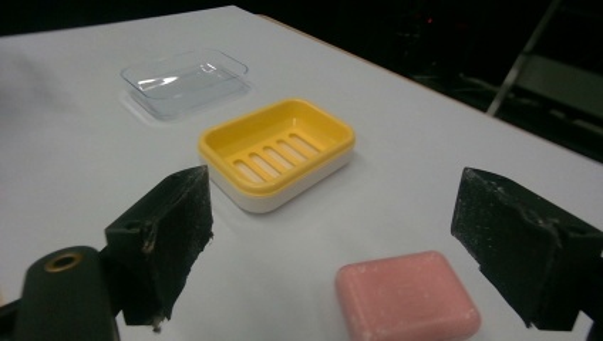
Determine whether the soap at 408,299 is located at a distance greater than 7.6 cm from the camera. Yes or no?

yes

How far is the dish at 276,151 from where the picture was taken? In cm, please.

approximately 29.9 cm

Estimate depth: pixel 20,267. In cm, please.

approximately 20.4 cm

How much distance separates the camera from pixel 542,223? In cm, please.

approximately 6.3 cm

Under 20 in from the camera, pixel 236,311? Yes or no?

yes

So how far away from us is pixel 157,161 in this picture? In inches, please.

approximately 11.5 in

